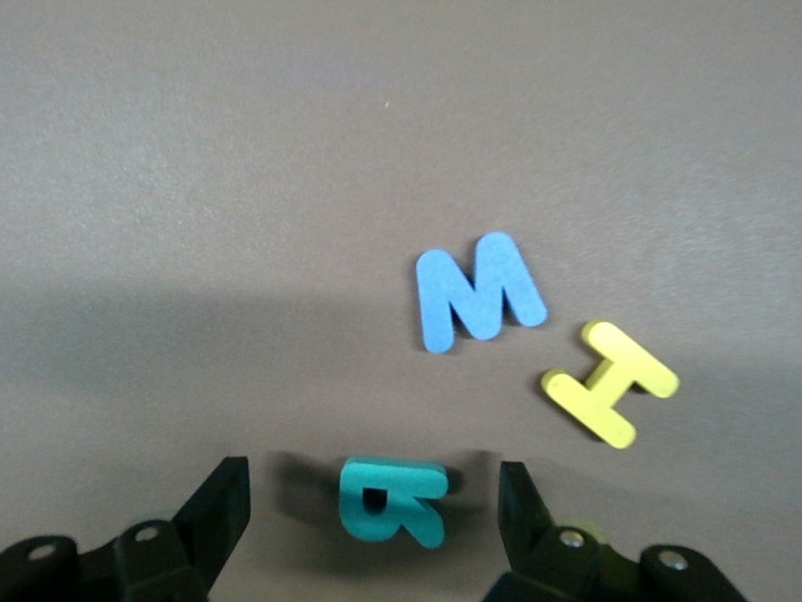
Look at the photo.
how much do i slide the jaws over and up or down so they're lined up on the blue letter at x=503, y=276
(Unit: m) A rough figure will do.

0.04 right, then 0.07 up

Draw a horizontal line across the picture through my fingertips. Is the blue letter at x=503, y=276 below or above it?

above

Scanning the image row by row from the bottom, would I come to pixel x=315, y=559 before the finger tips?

yes

